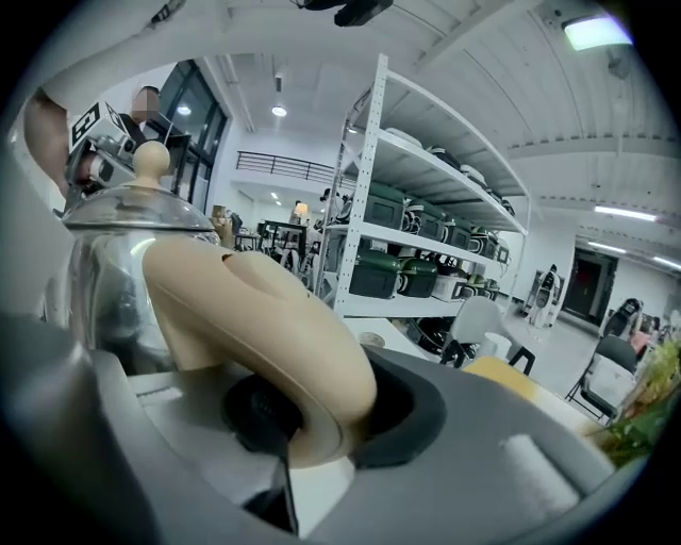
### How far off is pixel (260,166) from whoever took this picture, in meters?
approximately 5.651m

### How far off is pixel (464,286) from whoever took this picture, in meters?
approximately 1.101m

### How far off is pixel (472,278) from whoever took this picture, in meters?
approximately 1.121m

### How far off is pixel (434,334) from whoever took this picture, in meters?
approximately 1.167m

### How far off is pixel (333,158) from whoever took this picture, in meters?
approximately 6.036m

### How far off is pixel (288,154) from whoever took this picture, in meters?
approximately 5.687m

